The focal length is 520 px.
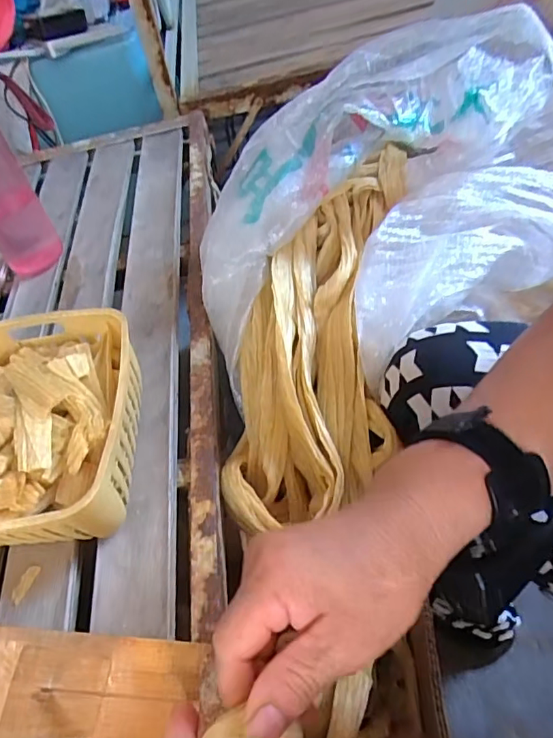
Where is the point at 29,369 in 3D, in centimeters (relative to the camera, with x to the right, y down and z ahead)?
(-18.9, 0.1, 38.5)

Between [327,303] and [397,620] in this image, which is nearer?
[397,620]

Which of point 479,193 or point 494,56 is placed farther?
point 494,56

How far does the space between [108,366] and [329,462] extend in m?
0.189

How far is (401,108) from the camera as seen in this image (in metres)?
0.468

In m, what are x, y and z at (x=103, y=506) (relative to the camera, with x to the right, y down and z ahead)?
(-0.122, 0.097, 0.351)

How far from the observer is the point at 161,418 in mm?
439

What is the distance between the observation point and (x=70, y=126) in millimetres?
1164

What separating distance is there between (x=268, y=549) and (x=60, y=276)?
0.480 m

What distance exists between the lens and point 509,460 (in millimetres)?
264

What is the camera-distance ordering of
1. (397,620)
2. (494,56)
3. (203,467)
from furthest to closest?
(494,56) > (203,467) > (397,620)

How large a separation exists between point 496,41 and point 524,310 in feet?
0.798

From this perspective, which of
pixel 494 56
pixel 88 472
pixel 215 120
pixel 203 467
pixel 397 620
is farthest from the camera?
pixel 215 120

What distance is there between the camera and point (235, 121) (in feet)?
3.128

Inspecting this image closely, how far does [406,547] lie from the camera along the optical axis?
23.3 cm

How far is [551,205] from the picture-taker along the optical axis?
469 millimetres

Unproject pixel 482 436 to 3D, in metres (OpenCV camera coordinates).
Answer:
(0.101, 0.035, 0.267)

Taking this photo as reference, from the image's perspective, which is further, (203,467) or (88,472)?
(203,467)

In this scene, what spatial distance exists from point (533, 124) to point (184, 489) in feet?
1.517

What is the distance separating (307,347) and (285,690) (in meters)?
0.275

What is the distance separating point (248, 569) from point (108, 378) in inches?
8.74

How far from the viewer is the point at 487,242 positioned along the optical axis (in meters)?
0.437

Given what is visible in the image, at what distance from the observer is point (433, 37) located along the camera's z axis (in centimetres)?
49.5
